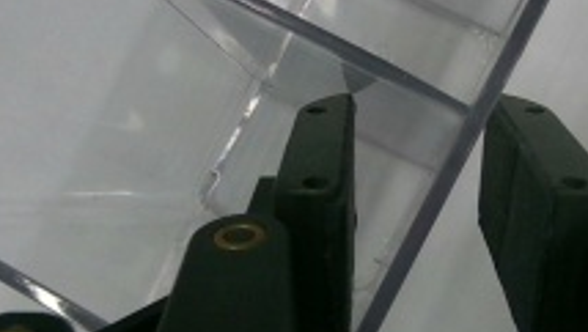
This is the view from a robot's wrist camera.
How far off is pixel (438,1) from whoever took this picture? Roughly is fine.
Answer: ~0.17 m
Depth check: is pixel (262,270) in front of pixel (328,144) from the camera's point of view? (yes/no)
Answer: Yes
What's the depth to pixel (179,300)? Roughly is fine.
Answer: ~0.07 m
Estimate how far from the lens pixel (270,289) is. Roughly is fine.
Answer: ~0.07 m
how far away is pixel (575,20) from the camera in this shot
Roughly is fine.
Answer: ~0.16 m
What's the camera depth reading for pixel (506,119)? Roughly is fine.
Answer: ~0.10 m
